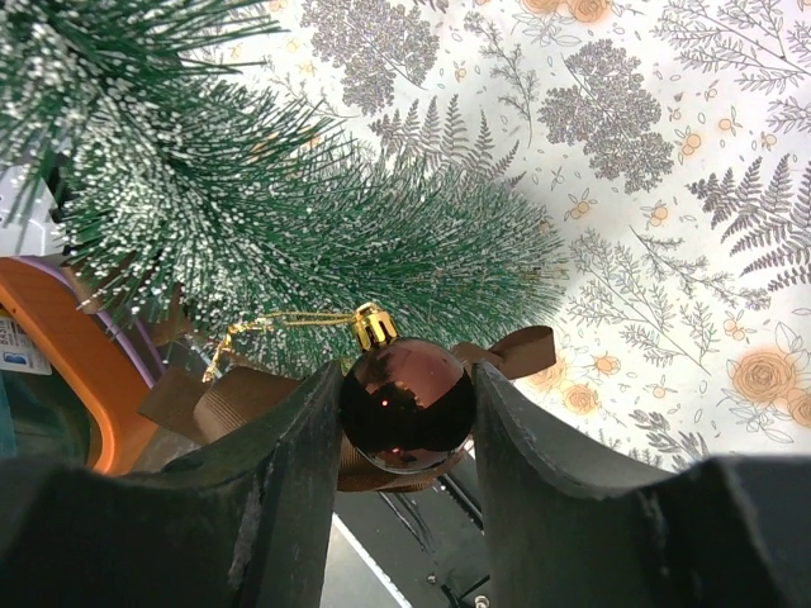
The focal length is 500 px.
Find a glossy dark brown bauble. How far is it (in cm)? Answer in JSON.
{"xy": [407, 393], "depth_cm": 13.0}
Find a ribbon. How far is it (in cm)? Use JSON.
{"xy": [198, 411], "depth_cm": 16.0}
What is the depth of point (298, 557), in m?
0.08
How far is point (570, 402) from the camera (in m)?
0.44
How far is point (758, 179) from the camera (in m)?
0.38
